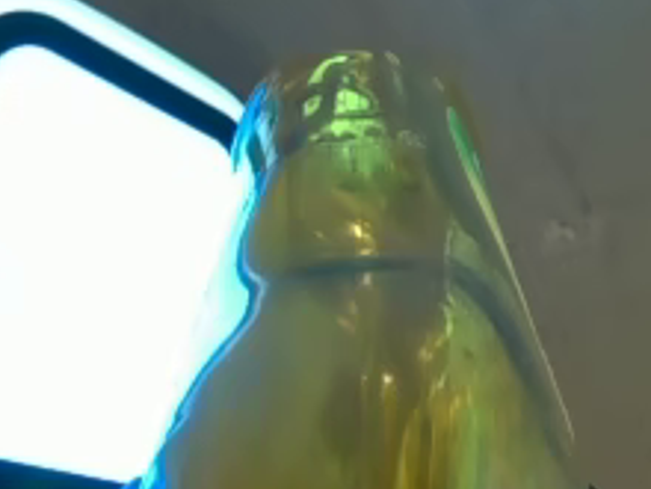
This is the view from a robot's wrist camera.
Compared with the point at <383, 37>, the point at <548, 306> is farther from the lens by 47 millimeters.
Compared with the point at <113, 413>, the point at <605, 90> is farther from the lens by 60 millimeters.
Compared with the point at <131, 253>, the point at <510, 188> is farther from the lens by 86 millimeters.
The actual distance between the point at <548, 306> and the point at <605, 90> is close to 82 millimeters.
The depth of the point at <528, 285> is 297 millimeters.
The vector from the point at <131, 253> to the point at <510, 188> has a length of 126 millimeters.
